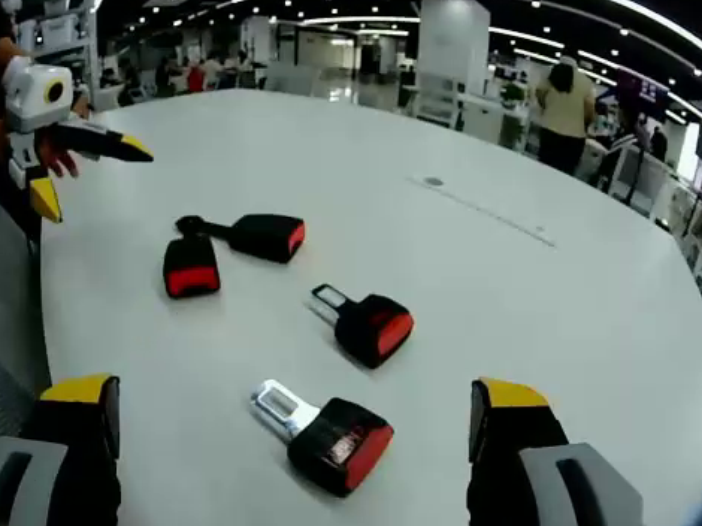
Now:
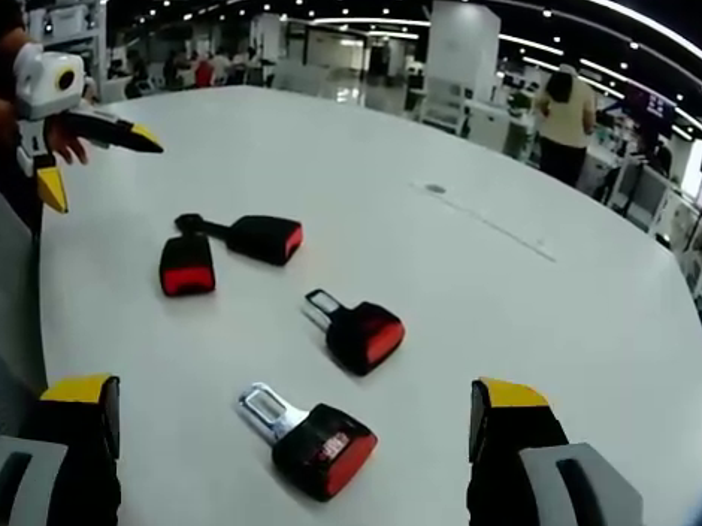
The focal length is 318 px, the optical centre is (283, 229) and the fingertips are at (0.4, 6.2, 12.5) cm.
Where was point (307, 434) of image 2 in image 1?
[322, 429]
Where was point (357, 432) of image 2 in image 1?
[373, 424]
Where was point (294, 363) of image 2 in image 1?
[304, 359]
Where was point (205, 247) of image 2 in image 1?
[208, 248]
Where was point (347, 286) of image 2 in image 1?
[352, 280]
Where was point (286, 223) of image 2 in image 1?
[288, 220]
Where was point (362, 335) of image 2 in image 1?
[371, 328]
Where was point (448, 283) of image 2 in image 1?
[452, 273]
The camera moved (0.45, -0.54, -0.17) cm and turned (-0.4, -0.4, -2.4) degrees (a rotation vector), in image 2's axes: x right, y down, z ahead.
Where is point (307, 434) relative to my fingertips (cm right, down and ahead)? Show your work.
In image 1: (322, 429)
Lens distortion: too large to triangulate
Depth ~ 15.4 cm
Right of the camera ~ 1.3 cm
Down from the camera ~ 11.7 cm
From the fingertips = (right, down, depth) - fingertips = (1.3, 11.7, 15.4) - (0.4, 6.2, 12.5) = (0.9, 5.5, 2.9) cm
If I closed now, would that point be between the fingertips? no
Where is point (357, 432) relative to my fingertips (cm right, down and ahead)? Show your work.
In image 1: (373, 424)
Lens distortion: large, but it mostly cancels out here
Corrected for the turn = (373, 424) rotated by (0.4, 0.4, 2.4) degrees = (367, 425)
Parallax in x = 367 - 357 = 10 px
Pixels from centre = 367 - 283 = 84 px
Depth = (focal length * move right - pixels from centre * move ahead) / parallax = (318 * 0.45 - 84 * (-0.17)) / 10 = (143.1 - (-14.28)) / 10 = 157.38 / 10 = 15.7 cm
Right of the camera ~ 4.4 cm
Down from the camera ~ 12.0 cm
From the fingertips = (right, down, depth) - fingertips = (4.4, 12.0, 15.7) - (0.4, 6.2, 12.5) = (4.0, 5.8, 3.2) cm
If I closed now, would that point be between the fingertips? no
